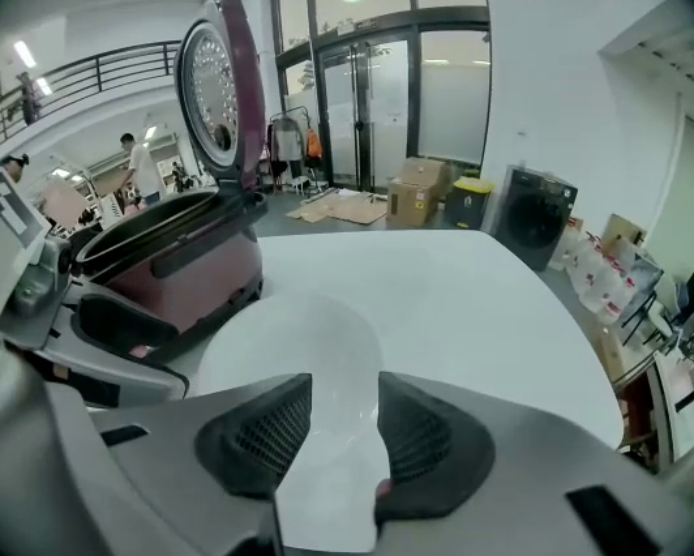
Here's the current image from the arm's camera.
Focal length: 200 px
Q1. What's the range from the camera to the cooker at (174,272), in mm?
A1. 173 millimetres

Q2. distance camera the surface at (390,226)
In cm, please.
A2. 223.4 centimetres

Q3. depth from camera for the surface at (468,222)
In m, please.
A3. 2.014 metres

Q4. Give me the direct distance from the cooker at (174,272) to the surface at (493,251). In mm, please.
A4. 618 millimetres

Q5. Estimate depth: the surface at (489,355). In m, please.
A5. 0.233 metres

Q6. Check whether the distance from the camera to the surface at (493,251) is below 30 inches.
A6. yes

